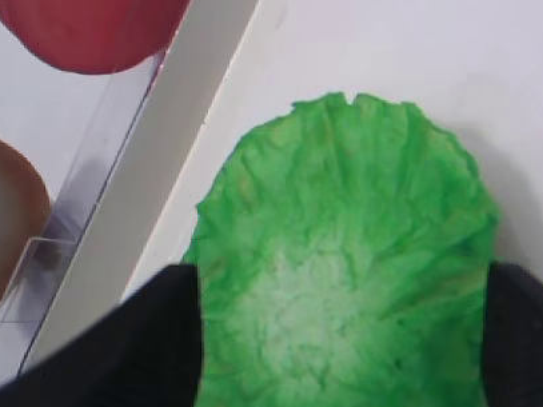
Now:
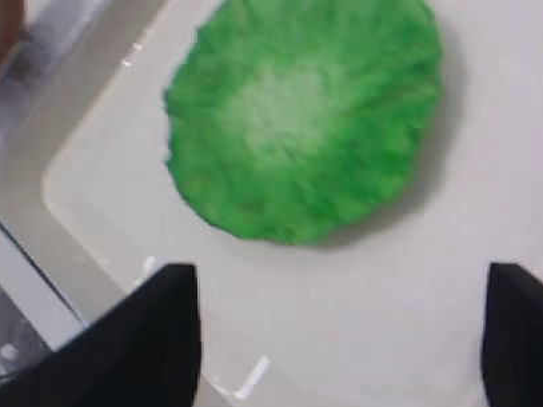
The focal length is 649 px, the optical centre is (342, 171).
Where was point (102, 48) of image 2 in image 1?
[115, 233]
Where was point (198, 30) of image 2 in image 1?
[198, 205]
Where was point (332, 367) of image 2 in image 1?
out of view
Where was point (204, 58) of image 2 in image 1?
[208, 242]
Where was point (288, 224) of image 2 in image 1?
out of view
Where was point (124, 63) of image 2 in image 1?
[147, 241]
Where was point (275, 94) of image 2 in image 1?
[292, 288]
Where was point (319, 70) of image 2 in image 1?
[341, 251]
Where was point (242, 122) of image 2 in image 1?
[257, 330]
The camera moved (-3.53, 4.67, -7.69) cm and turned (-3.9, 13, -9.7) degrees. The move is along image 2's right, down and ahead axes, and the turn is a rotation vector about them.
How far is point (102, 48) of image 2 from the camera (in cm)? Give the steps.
In image 1: (115, 233)
Lens distortion: small
With the camera's turn undone = (115, 233) rotated by (3.9, -13, 9.7) degrees = (-71, 136)
Shift in x = -71 − 102 = -173 px
Pixels from centre = -71 − 342 = -413 px
Depth = (focal length × move right − pixels from centre × move ahead) ÷ shift = (649 × (-3.53) − (-413) × (-7.69)) ÷ (-173) = (-2290.97 − 3175.97) ÷ (-173) = -5466.94 ÷ (-173) = 31.6 cm
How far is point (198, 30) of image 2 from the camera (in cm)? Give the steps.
In image 1: (198, 205)
Lens distortion: small
With the camera's turn undone = (198, 205) rotated by (3.9, -13, 9.7) degrees = (33, 122)
Shift in x = 33 − 198 = -165 px
Pixels from centre = 33 − 342 = -309 px
Depth = (focal length × move right − pixels from centre × move ahead) ÷ shift = (649 × (-3.53) − (-309) × (-7.69)) ÷ (-165) = (-2290.97 − 2376.21) ÷ (-165) = -4667.18 ÷ (-165) = 28.3 cm
